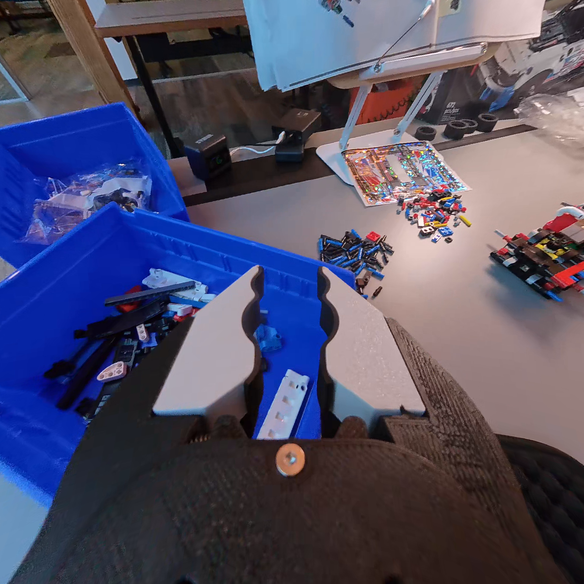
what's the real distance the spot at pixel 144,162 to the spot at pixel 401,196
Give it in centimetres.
50.4cm
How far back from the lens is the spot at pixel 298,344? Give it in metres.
0.280m
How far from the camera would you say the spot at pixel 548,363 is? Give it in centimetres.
26.5cm
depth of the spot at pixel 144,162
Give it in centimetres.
49.4cm
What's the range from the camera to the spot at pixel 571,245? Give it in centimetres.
29.4cm
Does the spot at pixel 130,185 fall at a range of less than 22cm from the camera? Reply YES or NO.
NO
